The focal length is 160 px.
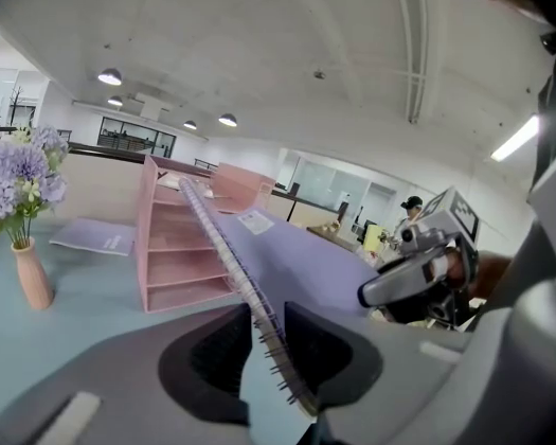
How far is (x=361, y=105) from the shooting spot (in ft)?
9.99

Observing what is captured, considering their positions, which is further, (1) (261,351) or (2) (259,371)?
(1) (261,351)

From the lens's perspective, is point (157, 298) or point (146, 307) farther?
point (157, 298)

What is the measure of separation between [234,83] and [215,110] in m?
2.01

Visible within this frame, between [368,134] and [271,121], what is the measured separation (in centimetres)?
270.2

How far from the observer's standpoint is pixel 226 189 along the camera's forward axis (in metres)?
0.47

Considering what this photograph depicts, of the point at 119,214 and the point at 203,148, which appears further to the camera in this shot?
the point at 203,148

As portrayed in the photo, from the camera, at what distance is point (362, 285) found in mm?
136

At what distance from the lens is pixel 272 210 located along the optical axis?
1.20 metres

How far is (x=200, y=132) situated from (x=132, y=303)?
24.197 ft

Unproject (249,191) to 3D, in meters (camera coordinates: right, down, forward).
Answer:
(-0.074, -0.083, 0.406)

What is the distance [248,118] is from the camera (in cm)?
468.5

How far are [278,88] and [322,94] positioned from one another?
1160mm

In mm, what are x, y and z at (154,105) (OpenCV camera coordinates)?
(-4314, -4269, 3917)

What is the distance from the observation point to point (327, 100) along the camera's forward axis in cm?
338.2

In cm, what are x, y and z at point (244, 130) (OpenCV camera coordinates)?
(-109.3, -310.7, 484.4)

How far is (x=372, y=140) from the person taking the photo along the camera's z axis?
3.08m

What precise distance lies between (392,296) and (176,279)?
1.096ft

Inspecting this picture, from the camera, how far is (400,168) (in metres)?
2.84

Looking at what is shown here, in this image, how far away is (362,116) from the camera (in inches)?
121.19

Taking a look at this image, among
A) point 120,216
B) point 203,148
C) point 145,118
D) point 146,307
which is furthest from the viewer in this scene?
point 203,148

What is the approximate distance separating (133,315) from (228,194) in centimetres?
38.6

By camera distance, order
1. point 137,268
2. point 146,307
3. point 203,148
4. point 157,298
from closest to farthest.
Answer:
point 146,307
point 157,298
point 137,268
point 203,148
